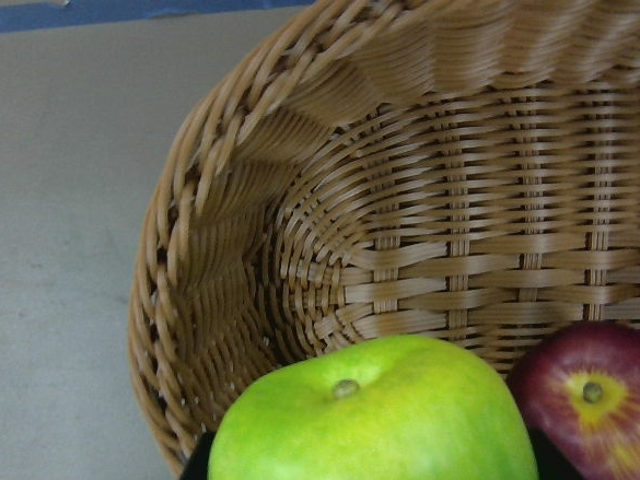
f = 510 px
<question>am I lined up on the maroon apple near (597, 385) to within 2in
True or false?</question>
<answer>false</answer>
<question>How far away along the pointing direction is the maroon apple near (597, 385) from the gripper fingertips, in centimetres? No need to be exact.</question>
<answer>3cm</answer>
